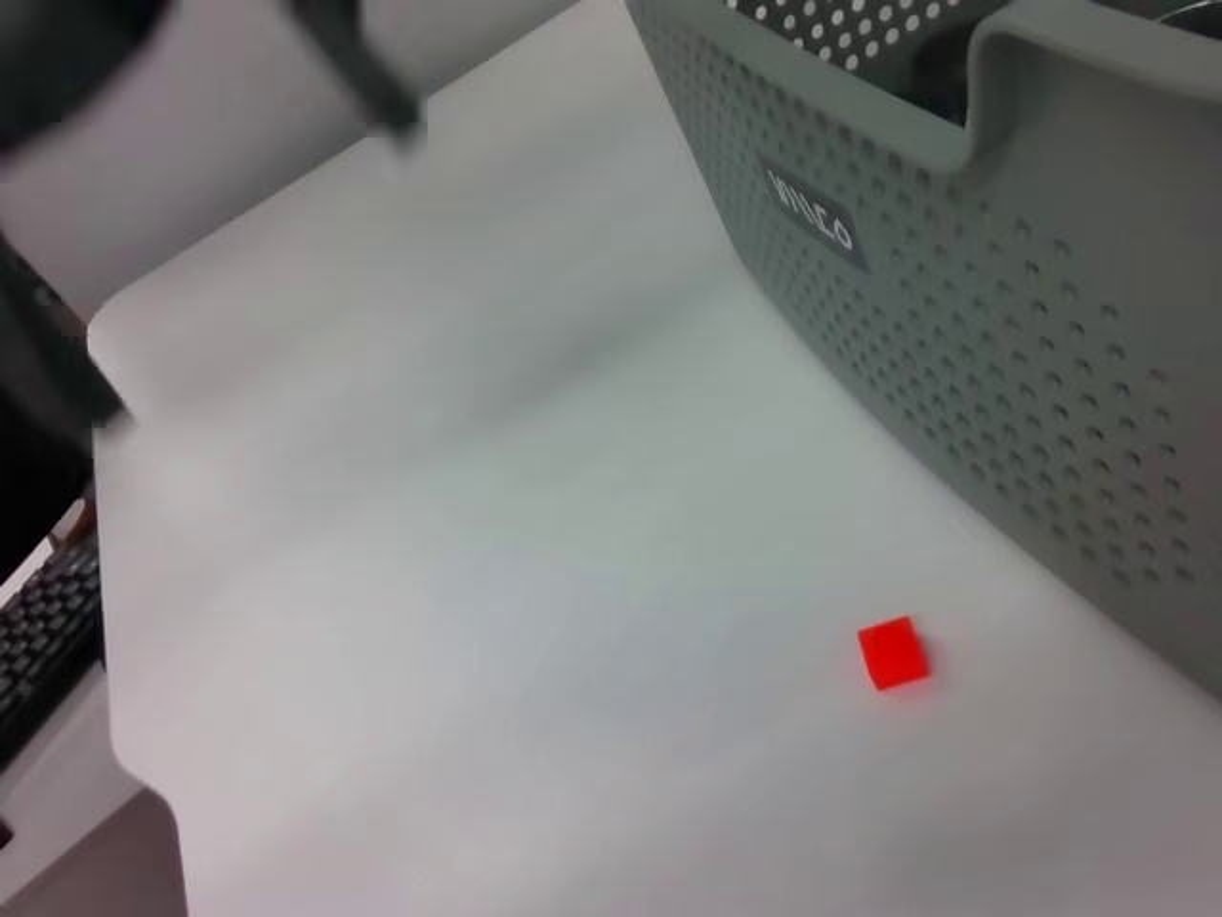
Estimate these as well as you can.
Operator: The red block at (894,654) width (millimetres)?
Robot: Approximately 18 millimetres
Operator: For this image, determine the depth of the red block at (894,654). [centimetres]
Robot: Approximately 32.5 centimetres
